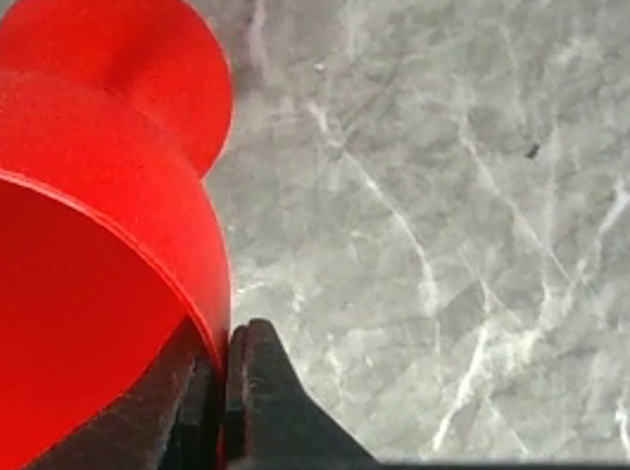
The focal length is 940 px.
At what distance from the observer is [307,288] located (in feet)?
1.070

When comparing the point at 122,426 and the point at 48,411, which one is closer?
the point at 122,426

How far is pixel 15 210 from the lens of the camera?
0.184 m

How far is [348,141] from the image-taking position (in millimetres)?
308

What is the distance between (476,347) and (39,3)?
0.606ft

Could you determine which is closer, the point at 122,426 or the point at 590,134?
the point at 122,426

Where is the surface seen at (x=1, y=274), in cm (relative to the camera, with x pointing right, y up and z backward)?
(-6.3, -0.8, -18.3)

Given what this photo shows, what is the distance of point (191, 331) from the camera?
136 millimetres

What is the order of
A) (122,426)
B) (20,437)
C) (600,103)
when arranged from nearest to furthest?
(122,426) < (20,437) < (600,103)

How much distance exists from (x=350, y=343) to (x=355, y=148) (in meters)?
0.071

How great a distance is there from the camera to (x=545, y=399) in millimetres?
337

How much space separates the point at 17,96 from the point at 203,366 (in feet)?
0.175

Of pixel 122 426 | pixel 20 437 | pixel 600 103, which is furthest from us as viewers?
pixel 600 103

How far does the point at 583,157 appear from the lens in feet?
1.006

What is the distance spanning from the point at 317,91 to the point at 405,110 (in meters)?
0.029

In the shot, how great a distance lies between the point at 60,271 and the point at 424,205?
0.156m

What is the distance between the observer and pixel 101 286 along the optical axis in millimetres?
187

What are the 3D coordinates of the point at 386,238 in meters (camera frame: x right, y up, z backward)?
(0.024, -0.001, -0.318)

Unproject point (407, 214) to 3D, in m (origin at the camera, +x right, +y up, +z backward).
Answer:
(0.031, 0.007, -0.316)

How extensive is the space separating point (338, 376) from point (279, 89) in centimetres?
10.6

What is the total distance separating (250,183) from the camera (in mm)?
314

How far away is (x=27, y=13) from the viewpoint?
266 mm

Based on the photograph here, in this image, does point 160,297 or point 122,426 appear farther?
point 160,297
